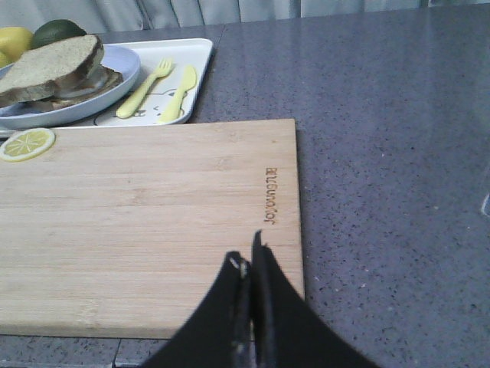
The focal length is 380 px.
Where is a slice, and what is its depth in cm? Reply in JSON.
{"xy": [26, 145], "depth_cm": 41.5}
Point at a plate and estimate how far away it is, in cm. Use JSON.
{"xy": [121, 59], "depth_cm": 58.9}
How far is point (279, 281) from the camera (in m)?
0.091
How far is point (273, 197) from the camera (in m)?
0.321
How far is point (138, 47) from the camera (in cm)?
64.7
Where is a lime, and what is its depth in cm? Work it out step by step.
Pixel: (58, 30)
Edges: (33, 37), (77, 25)
Apparent size = sqrt((77 - 33)^2 + (37 - 25)^2) = 46 px
True size: about 6.9 cm
Depth = focal length * true size / apparent size = 380 * 6.9 / 46 = 57.0 cm
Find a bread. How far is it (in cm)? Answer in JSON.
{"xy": [47, 70], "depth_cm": 46.4}
